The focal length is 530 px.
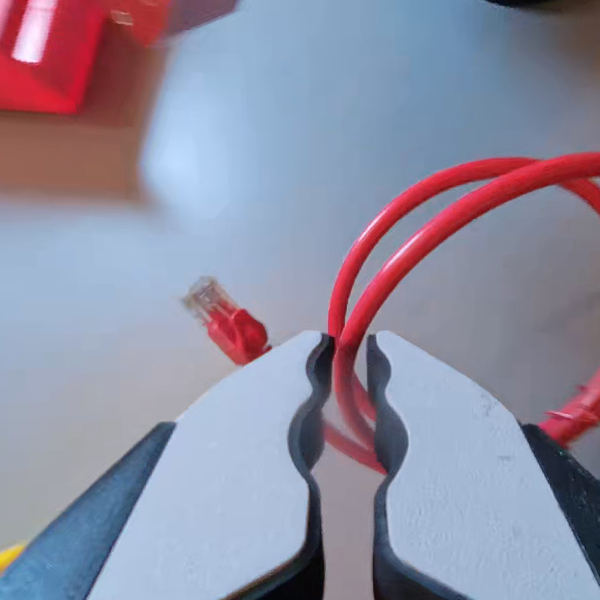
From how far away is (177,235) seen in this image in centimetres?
33.0

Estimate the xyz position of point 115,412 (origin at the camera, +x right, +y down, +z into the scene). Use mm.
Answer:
(-104, 67, 308)

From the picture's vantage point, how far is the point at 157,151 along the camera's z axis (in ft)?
1.152

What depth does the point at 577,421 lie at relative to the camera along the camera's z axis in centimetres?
18.1

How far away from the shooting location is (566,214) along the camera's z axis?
0.266 m

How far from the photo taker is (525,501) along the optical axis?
7.3 cm

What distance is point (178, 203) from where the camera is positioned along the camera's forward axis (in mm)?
336

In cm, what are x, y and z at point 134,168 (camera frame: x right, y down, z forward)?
(-10.0, -7.6, 35.2)

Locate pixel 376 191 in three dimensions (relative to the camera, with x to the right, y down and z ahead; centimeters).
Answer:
(4.4, -5.7, 30.0)

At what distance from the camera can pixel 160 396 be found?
0.303 meters

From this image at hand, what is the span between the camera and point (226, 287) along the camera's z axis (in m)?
0.311

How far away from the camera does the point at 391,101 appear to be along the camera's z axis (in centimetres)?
31.4
